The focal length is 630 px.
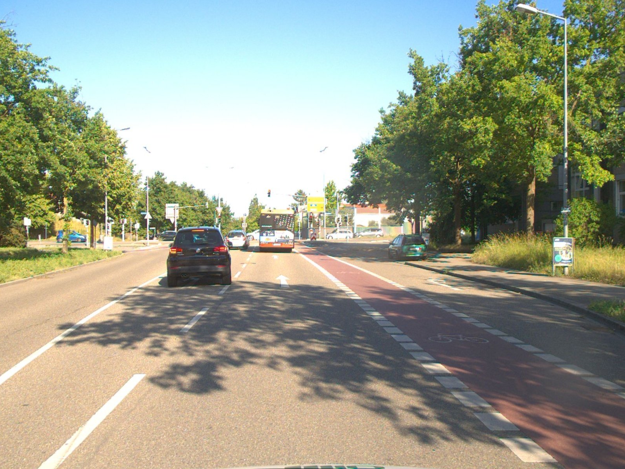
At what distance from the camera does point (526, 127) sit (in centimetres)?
3145

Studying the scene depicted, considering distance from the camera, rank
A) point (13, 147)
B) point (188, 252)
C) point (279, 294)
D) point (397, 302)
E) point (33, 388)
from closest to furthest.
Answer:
1. point (33, 388)
2. point (397, 302)
3. point (279, 294)
4. point (188, 252)
5. point (13, 147)

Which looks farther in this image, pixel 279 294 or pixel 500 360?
pixel 279 294

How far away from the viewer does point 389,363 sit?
7694 millimetres

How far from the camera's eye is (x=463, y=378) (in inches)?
274

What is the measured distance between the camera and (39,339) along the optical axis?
369 inches

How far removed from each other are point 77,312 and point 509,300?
9.76m

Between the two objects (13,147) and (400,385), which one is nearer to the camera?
(400,385)

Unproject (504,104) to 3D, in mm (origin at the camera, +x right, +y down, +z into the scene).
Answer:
(9604, -6207, 31708)

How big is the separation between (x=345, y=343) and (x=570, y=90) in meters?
23.6

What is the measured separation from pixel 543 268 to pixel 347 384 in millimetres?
18450

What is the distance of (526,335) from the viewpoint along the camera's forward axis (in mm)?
10044

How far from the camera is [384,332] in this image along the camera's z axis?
10.1 metres

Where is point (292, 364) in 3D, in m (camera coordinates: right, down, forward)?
(-0.24, 1.47, 7.51)

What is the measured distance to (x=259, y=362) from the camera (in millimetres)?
7619

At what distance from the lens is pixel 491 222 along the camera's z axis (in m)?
49.1

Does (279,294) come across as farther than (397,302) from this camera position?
Yes

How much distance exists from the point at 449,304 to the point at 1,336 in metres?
9.08

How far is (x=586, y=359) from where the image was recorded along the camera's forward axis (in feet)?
26.8

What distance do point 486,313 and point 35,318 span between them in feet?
28.8

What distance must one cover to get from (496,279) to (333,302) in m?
8.32

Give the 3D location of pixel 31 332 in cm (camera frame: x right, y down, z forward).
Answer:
(-460, 153, 1025)

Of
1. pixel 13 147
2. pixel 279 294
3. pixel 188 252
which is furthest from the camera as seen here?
pixel 13 147
